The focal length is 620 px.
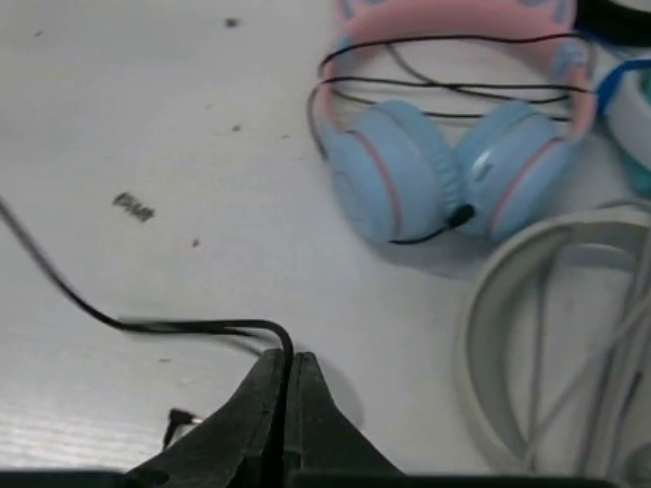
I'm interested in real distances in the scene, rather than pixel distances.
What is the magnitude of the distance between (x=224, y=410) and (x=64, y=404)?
279 millimetres

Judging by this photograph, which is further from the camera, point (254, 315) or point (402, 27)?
point (402, 27)

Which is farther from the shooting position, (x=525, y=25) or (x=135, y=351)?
(x=525, y=25)

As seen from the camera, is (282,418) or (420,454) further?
(420,454)

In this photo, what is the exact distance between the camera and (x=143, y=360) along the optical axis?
354 mm

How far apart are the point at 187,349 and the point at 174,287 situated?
0.041m

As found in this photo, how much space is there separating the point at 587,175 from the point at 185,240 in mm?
273

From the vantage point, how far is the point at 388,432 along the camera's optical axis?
34.3cm

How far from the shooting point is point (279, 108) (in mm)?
438

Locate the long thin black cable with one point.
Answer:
[190, 327]

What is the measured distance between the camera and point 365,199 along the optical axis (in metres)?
0.346

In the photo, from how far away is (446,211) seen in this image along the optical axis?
0.342 meters

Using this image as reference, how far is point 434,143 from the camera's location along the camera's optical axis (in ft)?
1.110

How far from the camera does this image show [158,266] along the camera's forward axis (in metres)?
0.381

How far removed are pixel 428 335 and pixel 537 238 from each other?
85 millimetres

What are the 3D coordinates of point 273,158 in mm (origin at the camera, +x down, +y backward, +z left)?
(-57, -420, 36)

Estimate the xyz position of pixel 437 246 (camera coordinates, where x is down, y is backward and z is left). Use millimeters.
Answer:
(2, -397, -71)

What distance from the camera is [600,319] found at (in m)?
0.378
